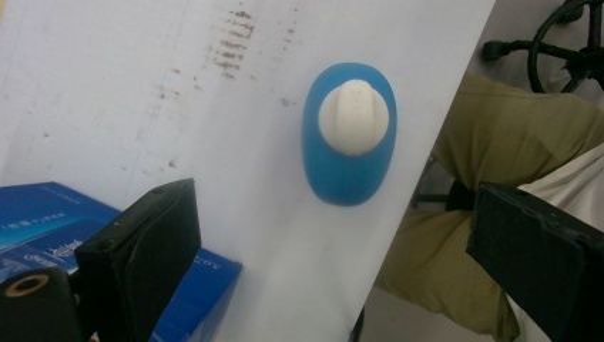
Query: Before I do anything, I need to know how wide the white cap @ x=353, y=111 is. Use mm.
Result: 32
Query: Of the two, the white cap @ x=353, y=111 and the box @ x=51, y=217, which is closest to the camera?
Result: white cap
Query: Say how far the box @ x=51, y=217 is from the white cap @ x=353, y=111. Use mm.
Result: 303
